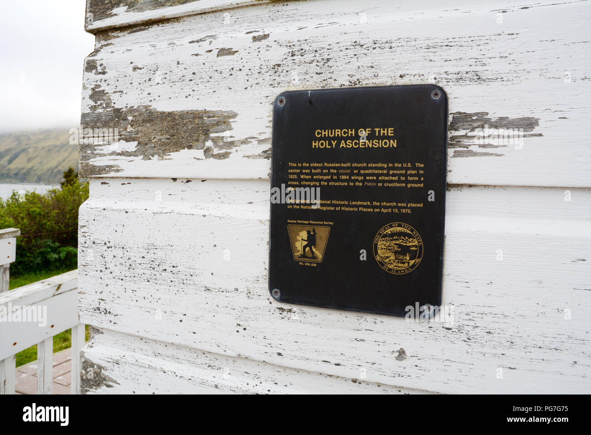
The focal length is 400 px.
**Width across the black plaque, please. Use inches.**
About 9.4 in.

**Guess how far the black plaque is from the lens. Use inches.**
About 21.6 in.

